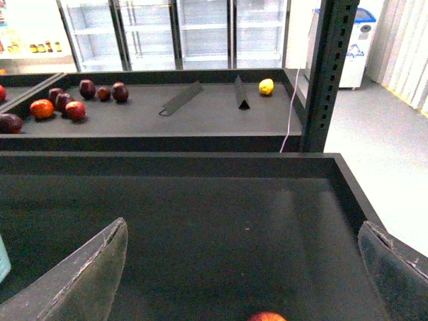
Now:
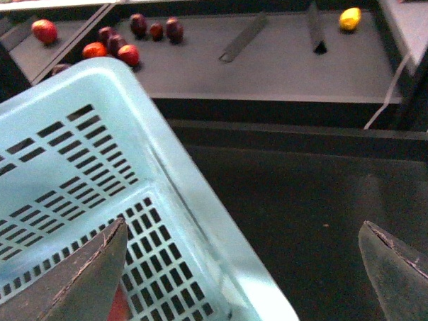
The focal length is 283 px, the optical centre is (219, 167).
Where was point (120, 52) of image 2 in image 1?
[67, 107]
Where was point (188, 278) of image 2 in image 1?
hidden
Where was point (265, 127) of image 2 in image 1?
[194, 155]
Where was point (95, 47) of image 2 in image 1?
[43, 102]
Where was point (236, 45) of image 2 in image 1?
[174, 104]
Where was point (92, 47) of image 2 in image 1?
[40, 103]
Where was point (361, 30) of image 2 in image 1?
[275, 95]
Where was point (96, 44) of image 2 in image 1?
[44, 101]
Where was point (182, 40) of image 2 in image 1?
[127, 101]
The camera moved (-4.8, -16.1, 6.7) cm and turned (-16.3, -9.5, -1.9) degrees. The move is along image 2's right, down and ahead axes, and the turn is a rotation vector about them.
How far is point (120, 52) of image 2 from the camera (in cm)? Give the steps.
Match in image 1: (67, 107)
Lens distortion: small
Corrected for the turn = (67, 107) rotated by (16.3, 9.5, 1.9) degrees = (114, 18)
Shift in y = 18 - 52 = -34 px
Pixels from centre = 18 - 167 = -149 px
Depth = (focal length * move down - pixels from centre * move ahead) / shift = (283 * (-16.1) - (-149) * 6.7) / (-34) = (-4556.3 - (-998.3)) / (-34) = -3558 / (-34) = 104.6 cm
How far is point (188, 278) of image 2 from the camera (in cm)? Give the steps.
Match in image 1: hidden, so can't triangulate
Estimated depth ≈ 35.5 cm
